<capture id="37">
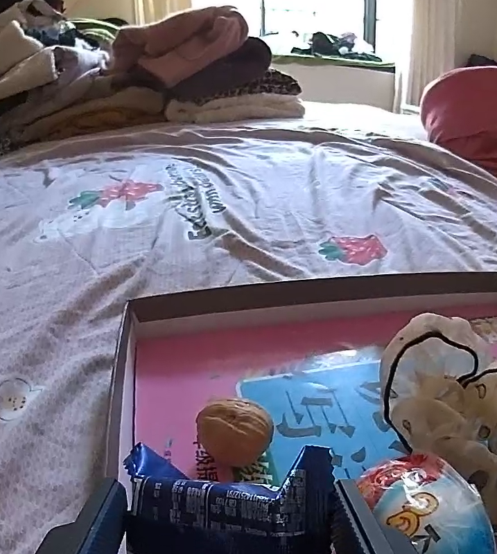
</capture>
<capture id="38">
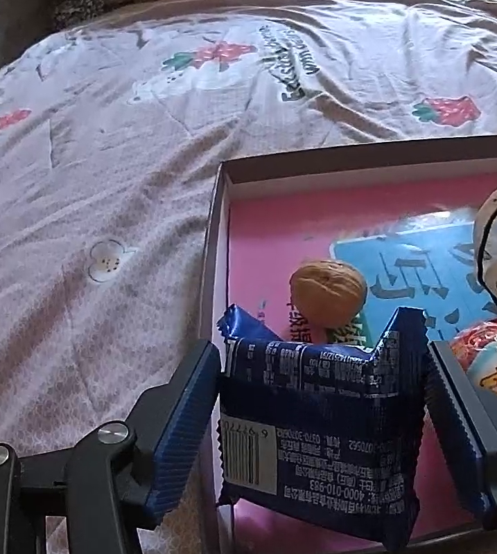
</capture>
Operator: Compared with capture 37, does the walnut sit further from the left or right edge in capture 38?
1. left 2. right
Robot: 1
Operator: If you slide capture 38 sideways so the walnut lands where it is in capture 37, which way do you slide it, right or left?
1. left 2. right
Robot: 1
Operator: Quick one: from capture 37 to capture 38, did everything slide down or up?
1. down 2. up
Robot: 2
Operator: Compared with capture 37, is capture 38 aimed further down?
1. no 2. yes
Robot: 2
